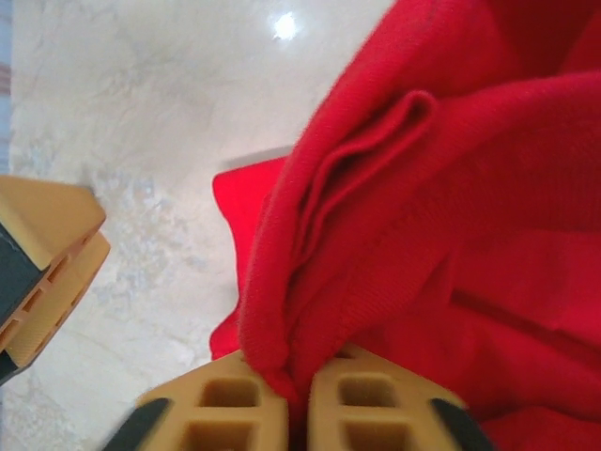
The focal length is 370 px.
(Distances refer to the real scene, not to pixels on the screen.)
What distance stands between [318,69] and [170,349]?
0.763 ft

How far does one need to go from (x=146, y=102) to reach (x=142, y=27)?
6.3 centimetres

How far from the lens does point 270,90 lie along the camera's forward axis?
245 mm

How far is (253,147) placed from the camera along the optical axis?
0.825 ft

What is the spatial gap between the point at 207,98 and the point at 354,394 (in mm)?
246

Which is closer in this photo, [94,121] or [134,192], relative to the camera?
[134,192]

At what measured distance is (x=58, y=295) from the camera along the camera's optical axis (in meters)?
0.161

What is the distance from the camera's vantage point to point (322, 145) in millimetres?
66

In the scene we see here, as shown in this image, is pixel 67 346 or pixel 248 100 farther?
pixel 67 346

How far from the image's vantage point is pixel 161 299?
29.3cm

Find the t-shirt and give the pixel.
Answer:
(423, 188)

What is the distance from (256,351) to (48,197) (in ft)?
0.315

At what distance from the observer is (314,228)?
0.230ft

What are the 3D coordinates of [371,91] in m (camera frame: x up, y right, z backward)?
(0.023, 0.013, -0.066)

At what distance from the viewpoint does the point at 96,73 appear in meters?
0.329

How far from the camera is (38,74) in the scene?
372mm

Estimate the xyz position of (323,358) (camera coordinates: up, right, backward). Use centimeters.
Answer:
(-2.8, 0.5, -7.6)
